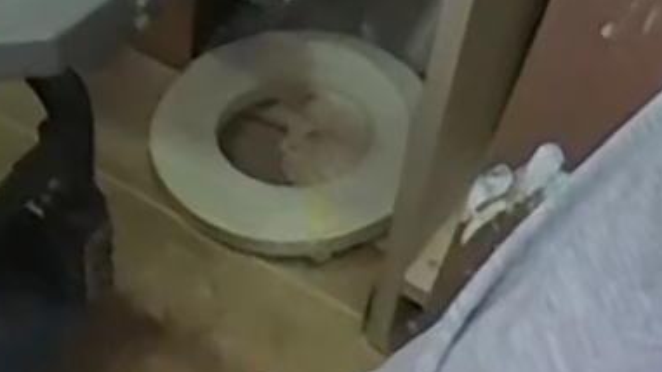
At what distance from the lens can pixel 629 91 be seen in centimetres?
60.1

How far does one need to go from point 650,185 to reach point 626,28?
0.316m

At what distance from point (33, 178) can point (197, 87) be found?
0.546m

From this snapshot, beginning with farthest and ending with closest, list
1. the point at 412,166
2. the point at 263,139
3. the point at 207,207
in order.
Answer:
the point at 263,139
the point at 207,207
the point at 412,166

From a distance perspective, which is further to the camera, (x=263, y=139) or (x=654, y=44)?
(x=263, y=139)

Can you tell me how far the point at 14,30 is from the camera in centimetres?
51.4

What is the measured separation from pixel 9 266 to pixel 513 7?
0.413 meters

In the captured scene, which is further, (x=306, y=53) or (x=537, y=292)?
(x=306, y=53)

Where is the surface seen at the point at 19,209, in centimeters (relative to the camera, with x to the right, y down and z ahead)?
(-18.5, 1.4, 63.2)

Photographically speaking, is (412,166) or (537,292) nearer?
(537,292)

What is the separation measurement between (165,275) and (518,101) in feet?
1.387

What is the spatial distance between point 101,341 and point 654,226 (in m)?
0.648

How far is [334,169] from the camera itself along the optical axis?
1.078 metres

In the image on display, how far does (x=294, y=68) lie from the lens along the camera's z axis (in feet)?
3.853

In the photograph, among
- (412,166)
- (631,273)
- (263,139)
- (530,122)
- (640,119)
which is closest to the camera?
(631,273)

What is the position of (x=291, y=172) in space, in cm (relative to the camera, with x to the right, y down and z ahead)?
(-4.0, -1.3, 108.5)

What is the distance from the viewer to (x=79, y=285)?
0.728 metres

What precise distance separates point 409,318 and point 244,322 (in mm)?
143

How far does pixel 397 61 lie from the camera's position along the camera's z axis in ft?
3.819

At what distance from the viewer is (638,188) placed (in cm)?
29.8

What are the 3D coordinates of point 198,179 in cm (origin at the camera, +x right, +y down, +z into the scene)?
(-12.7, -0.6, 103.4)

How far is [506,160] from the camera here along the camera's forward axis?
653 millimetres

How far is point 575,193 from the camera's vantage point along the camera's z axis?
1.077 ft
